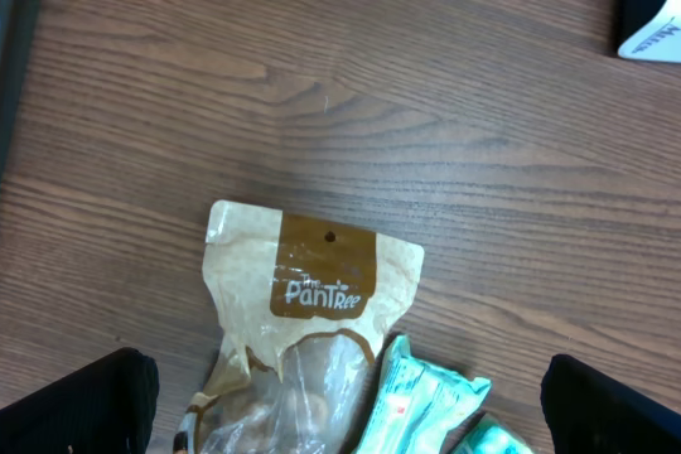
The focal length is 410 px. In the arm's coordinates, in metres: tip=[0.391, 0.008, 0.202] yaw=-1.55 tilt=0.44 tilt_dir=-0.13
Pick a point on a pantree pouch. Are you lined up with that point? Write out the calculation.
Pantree pouch: at (312, 279)
Where the gripper would land: (324, 277)
Offset right in the picture ~ -0.008 m
Offset up in the picture ~ -0.001 m
Picture right, in the arm's axes = (cos(yaw), sin(yaw)) = (cos(-1.55), sin(-1.55)) = (0.021, -1.000)
Picture up, in the arm's axes = (-sin(yaw), cos(yaw)) = (1.000, 0.021)
Move = offset right * picture right + offset up * picture up = -0.008 * (0.021, -1.000) + (-0.001) * (1.000, 0.021) = (-0.001, 0.008) m
Goal = tip + move = (0.391, 0.008) + (-0.001, 0.008) = (0.390, 0.016) m
Distance to move = sqrt((-0.001)**2 + 0.008**2) = 0.008 m
Lined up (within 0.02 m)? 0.008 < 0.02, so yes
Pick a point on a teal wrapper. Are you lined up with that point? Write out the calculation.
Teal wrapper: at (426, 399)
Where the gripper would land: (324, 277)
Offset right in the picture ~ 0.070 m
Offset up in the picture ~ -0.084 m
Picture right, in the arm's axes = (cos(yaw), sin(yaw)) = (cos(-1.55), sin(-1.55)) = (0.021, -1.000)
Picture up, in the arm's axes = (-sin(yaw), cos(yaw)) = (1.000, 0.021)
Move = offset right * picture right + offset up * picture up = 0.070 * (0.021, -1.000) + (-0.084) * (1.000, 0.021) = (-0.083, -0.072) m
Goal = tip + move = (0.391, 0.008) + (-0.083, -0.072) = (0.308, -0.064) m
Distance to move = sqrt((-0.083)**2 + (-0.072)**2) = 0.110 m
Lined up (within 0.02 m)? 0.110 >= 0.02, so no
